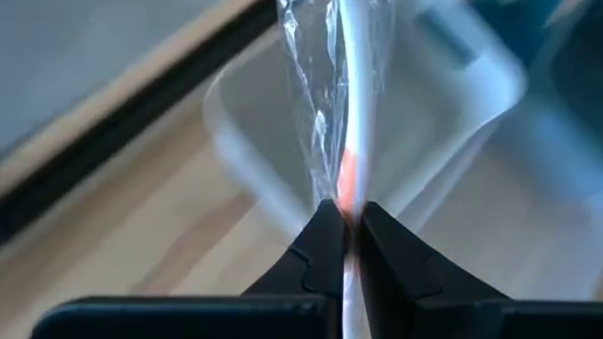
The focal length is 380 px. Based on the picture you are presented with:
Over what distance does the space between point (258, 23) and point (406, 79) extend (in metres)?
0.162

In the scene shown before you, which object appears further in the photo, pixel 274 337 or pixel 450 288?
pixel 450 288

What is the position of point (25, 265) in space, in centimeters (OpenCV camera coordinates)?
(-20.2, 7.0, 28.3)

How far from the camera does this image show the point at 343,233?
0.085 metres

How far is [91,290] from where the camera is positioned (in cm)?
28.8

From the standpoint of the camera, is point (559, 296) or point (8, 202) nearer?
point (8, 202)

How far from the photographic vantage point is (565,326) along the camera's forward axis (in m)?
0.034

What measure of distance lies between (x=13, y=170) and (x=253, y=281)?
0.201m

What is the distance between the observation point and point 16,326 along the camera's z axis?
0.276 m

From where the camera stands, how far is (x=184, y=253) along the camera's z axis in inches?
12.04

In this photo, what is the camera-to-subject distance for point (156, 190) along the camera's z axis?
1.047ft

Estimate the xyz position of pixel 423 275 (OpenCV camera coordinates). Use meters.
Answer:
(0.021, 0.018, 0.065)

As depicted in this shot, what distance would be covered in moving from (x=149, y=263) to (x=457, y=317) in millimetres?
294

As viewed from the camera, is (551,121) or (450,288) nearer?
(450,288)

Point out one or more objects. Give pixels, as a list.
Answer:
- wrapped toothbrush (350, 76)

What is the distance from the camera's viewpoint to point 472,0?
0.362 metres

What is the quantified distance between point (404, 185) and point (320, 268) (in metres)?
0.284

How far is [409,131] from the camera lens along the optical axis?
13.82 inches
